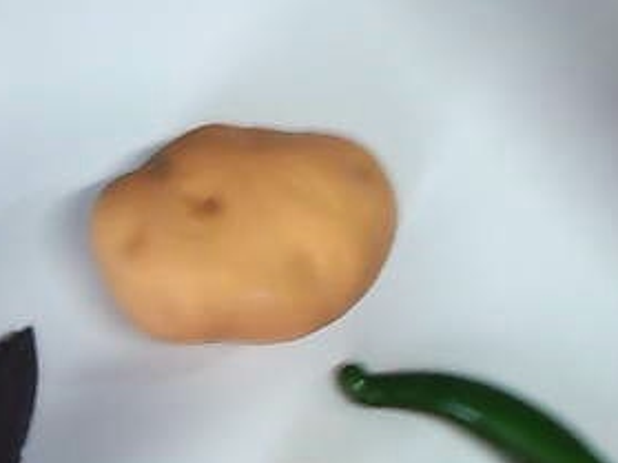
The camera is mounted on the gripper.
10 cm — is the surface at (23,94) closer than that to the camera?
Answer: nope
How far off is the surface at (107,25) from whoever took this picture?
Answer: approximately 36.0 cm
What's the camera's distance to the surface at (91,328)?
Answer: approximately 32.5 cm
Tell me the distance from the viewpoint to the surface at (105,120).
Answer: approximately 34.8 cm
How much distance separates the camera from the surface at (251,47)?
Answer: approximately 36.9 cm
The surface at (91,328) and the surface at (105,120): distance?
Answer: approximately 7.2 cm
